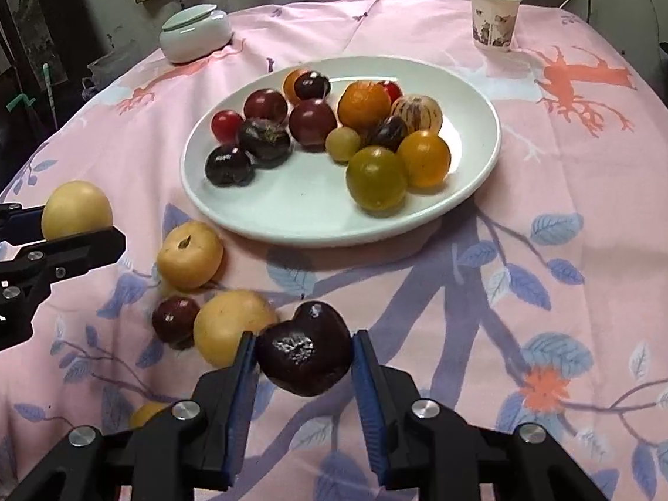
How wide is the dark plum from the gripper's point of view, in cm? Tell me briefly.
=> The breadth of the dark plum is about 3.2 cm.
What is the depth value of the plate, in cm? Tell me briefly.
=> The estimated depth of the plate from the camera is 23.9 cm.
